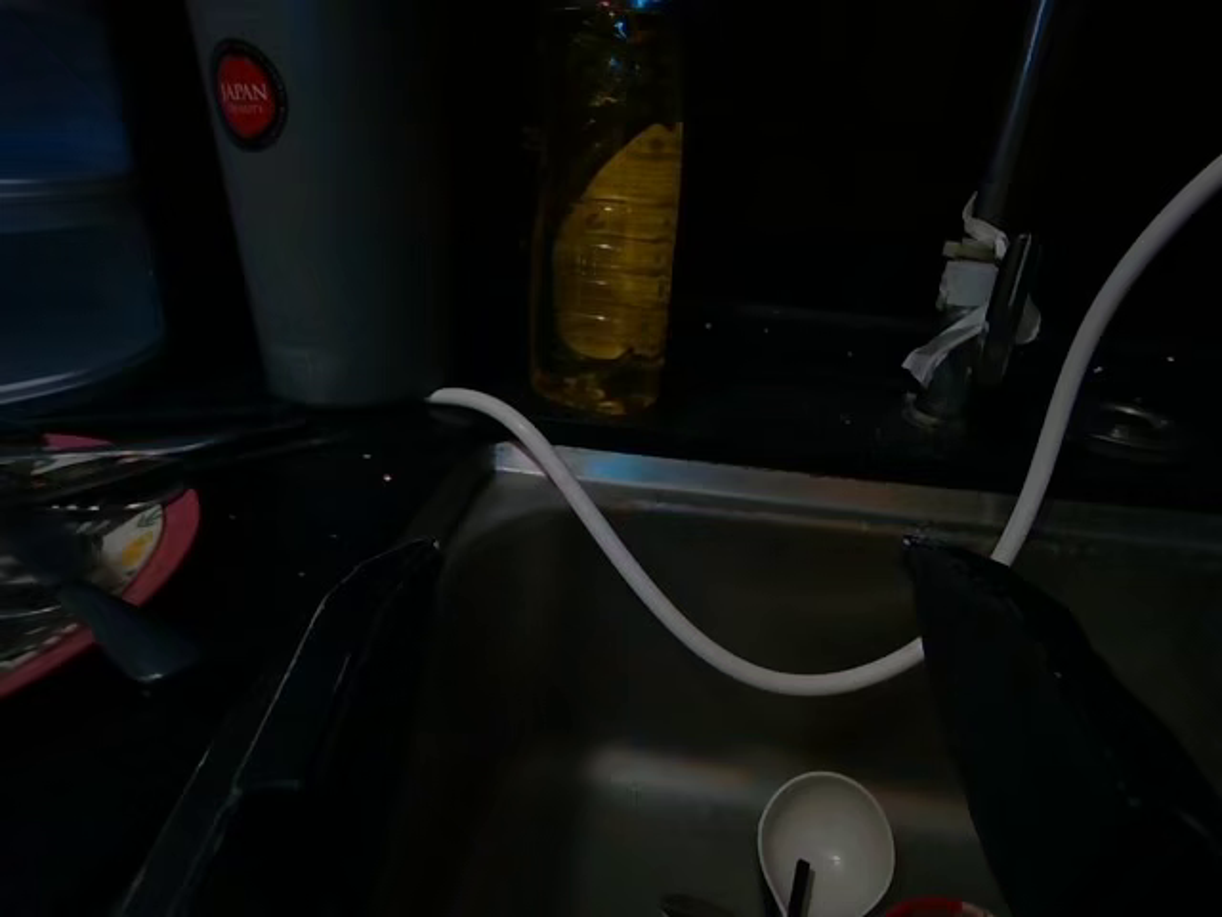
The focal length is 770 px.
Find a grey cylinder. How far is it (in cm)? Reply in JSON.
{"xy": [323, 211], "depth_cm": 38.3}
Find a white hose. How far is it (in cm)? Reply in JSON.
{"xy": [631, 574], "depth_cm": 40.4}
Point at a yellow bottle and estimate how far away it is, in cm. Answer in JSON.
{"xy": [606, 251], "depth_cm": 43.7}
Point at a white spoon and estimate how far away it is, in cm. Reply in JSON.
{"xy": [823, 841], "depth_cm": 44.2}
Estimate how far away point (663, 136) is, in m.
0.41
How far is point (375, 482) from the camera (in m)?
0.36
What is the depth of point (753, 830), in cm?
44.9
